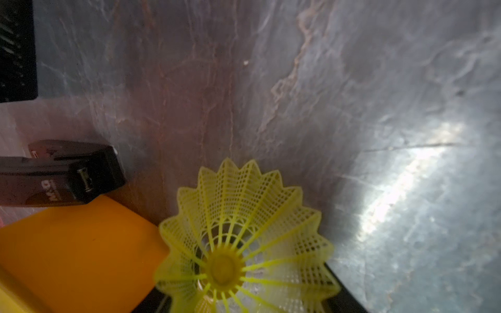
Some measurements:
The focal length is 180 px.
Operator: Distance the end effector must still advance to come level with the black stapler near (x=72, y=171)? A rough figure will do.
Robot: ~1 in.
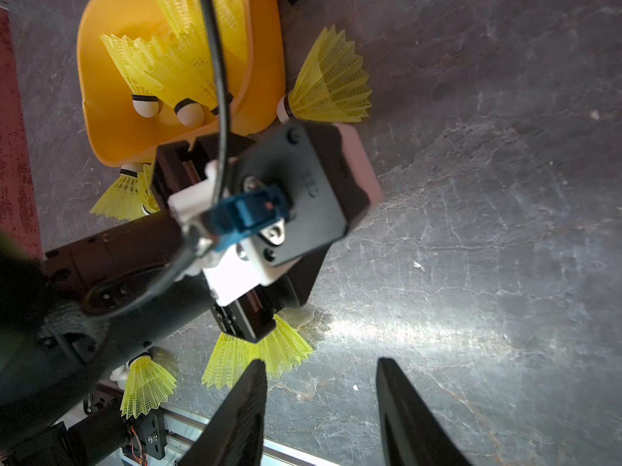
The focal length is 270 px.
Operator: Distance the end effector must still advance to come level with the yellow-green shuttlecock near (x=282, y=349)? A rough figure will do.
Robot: ~4 in.
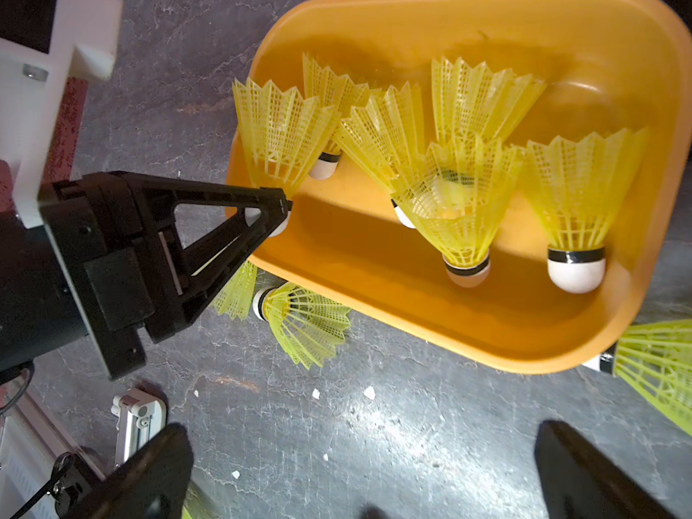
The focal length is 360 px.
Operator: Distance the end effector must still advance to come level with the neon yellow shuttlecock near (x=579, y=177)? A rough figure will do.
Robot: ~4 in.
